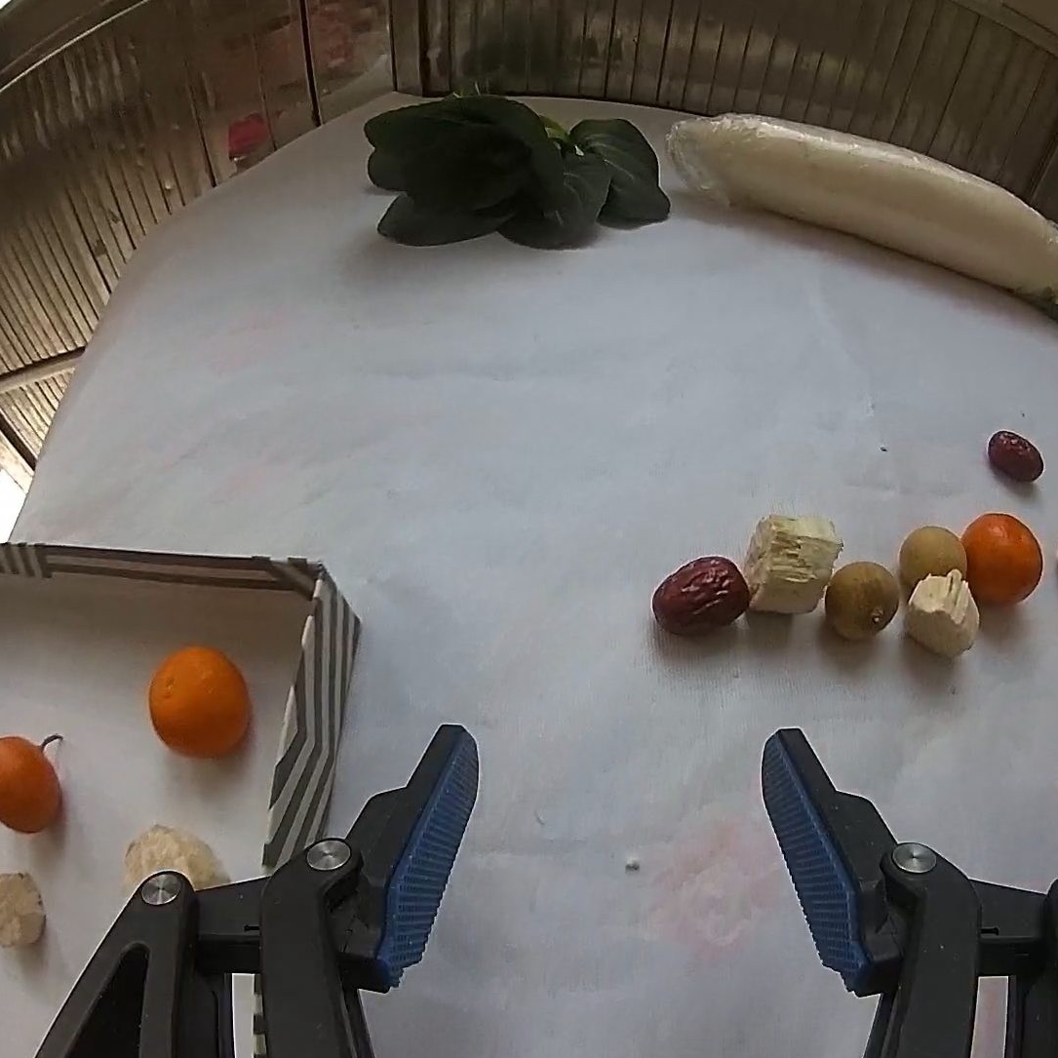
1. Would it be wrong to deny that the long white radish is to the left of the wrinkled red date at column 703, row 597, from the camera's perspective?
No
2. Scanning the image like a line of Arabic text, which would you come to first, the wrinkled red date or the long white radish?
The long white radish
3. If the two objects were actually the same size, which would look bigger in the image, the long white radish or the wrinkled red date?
The wrinkled red date
